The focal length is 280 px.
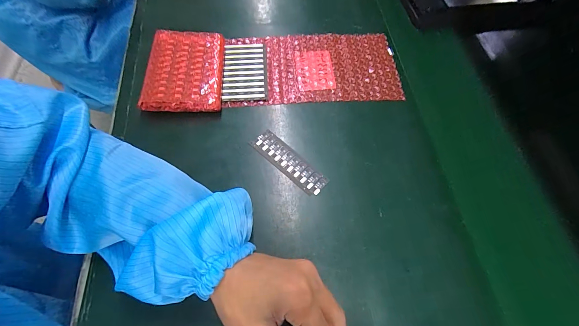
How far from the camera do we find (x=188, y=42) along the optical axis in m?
0.374

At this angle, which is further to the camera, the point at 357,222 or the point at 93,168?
the point at 357,222

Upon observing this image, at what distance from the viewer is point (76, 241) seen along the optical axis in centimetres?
25.9

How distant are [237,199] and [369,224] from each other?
14.3 cm

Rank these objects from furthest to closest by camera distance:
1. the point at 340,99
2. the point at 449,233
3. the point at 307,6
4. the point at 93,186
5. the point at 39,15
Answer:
the point at 39,15 → the point at 307,6 → the point at 340,99 → the point at 449,233 → the point at 93,186

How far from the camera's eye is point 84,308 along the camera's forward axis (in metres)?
0.257

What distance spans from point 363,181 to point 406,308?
0.427 ft

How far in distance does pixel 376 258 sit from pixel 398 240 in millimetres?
31

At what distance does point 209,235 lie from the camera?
0.734ft

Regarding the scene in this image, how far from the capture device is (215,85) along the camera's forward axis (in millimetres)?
346

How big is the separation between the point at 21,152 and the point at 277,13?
371 millimetres

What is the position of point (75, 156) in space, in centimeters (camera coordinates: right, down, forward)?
(-18.5, -0.6, 24.0)

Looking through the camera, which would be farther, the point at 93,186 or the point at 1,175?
the point at 93,186

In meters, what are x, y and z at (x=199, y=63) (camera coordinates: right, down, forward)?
(-0.117, -0.129, 0.359)

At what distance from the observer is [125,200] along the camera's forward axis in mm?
235

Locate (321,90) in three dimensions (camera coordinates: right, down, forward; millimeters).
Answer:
(42, -96, 369)

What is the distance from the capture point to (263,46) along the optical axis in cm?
39.7

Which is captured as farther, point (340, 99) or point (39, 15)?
point (39, 15)

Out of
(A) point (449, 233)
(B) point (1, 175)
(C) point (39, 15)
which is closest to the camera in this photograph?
(B) point (1, 175)

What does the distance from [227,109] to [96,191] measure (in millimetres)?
175

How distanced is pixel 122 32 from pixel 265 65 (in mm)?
421

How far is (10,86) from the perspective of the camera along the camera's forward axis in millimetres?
230

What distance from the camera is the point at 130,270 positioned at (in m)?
0.224
